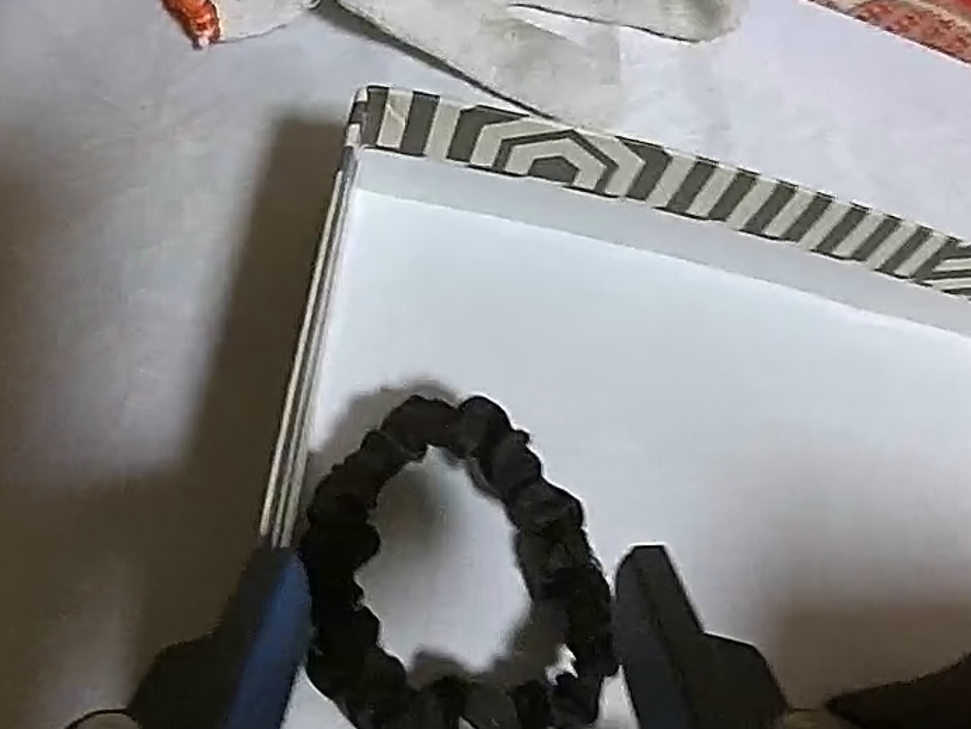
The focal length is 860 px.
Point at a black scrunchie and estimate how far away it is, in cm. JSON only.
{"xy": [349, 669], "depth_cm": 14.6}
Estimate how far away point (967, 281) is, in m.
0.20
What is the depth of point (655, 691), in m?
0.10
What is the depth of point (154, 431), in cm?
16.6
